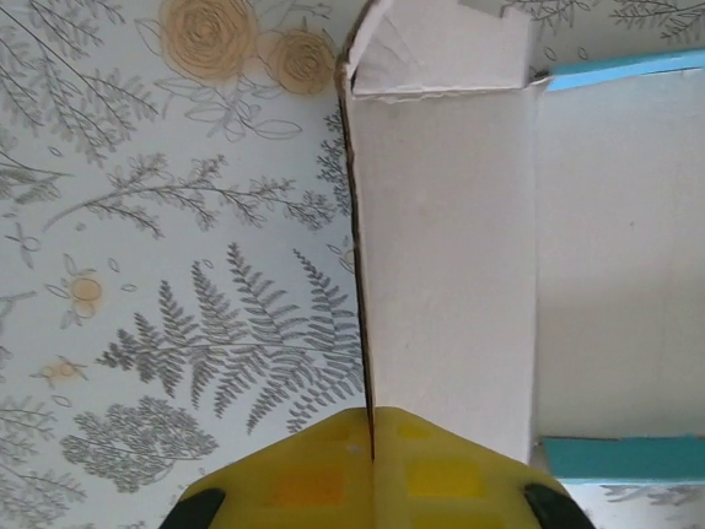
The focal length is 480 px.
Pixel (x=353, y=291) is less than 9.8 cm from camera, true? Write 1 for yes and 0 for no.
0
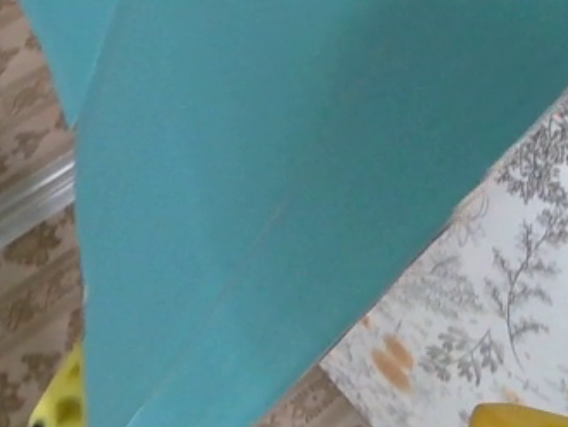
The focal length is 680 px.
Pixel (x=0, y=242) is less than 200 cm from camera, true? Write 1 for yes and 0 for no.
1
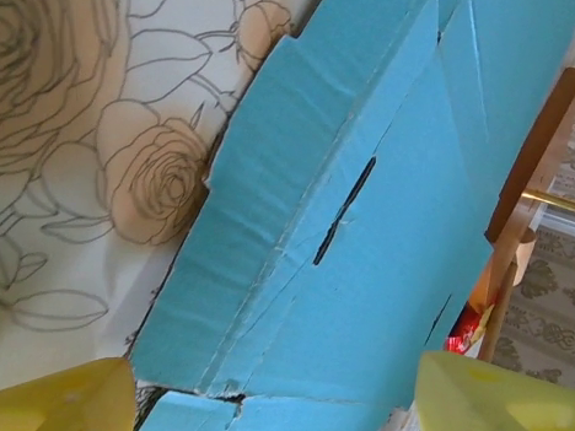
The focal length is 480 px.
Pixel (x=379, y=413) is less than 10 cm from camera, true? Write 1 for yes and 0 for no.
0
